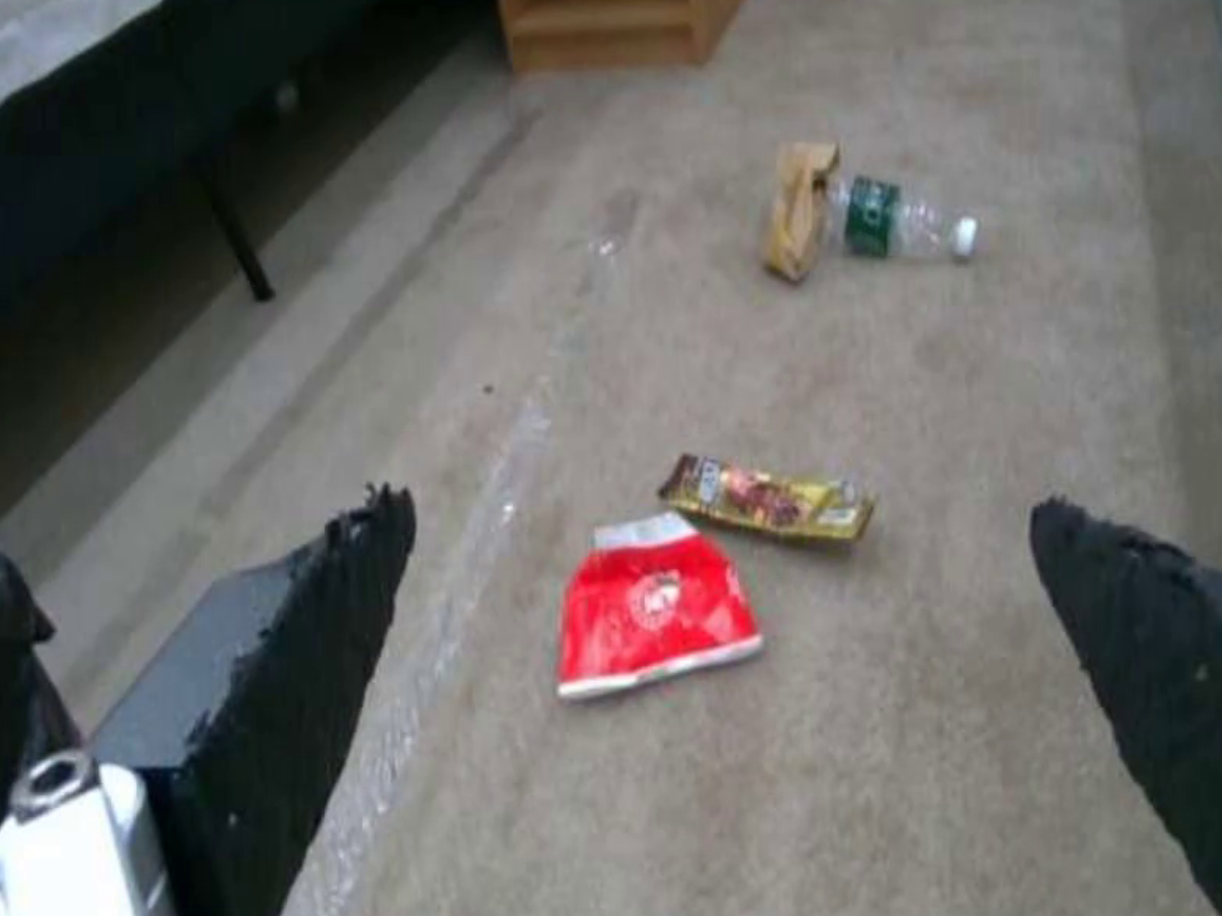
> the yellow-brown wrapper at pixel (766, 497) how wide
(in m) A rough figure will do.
0.06 m.
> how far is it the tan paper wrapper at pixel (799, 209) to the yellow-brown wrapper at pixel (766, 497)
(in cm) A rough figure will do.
36 cm.
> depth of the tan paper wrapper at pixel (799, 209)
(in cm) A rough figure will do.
94 cm.
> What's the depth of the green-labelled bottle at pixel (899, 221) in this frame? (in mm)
903 mm.
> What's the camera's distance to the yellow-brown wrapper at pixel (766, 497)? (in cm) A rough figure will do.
71 cm.
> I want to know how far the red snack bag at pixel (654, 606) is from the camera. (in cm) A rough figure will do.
63 cm.
